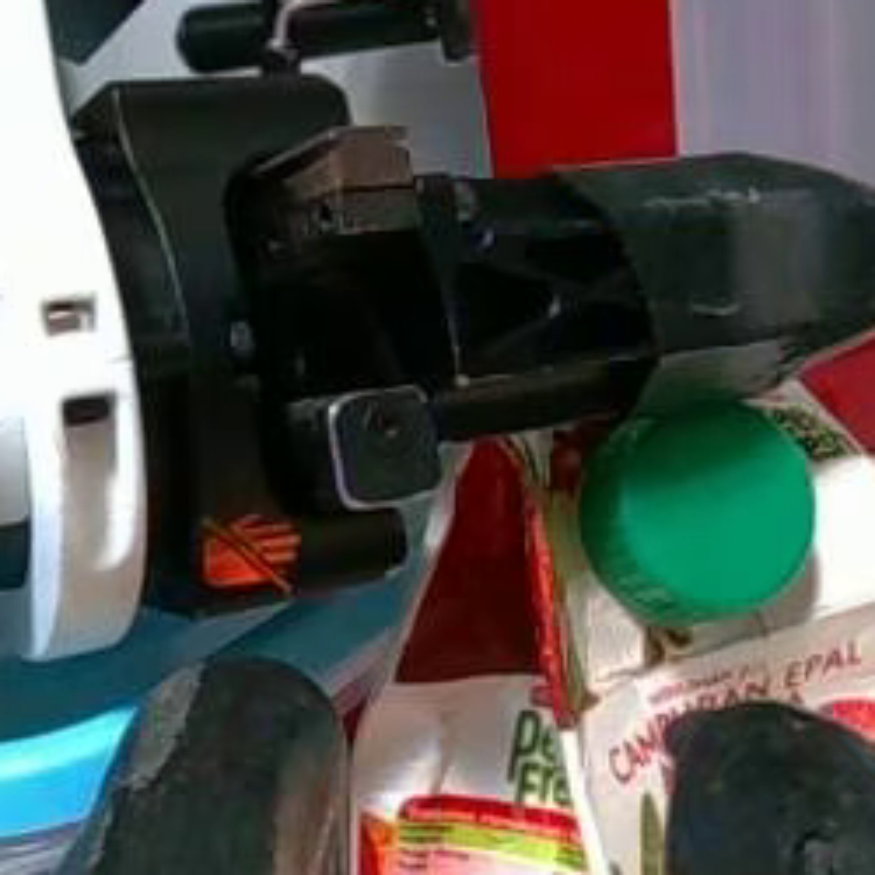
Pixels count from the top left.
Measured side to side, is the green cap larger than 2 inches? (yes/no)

no

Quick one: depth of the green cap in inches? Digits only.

6.9

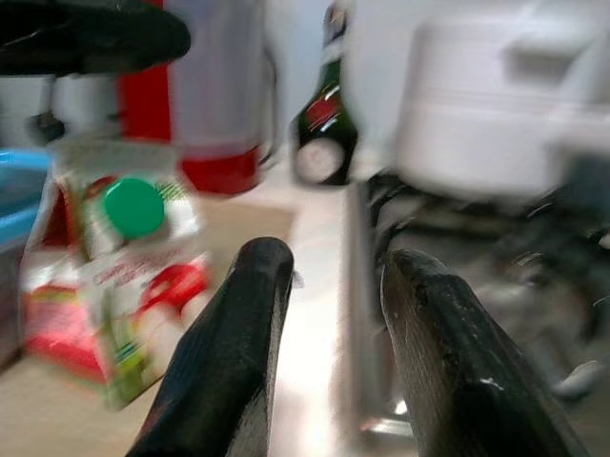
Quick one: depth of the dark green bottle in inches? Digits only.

21.1

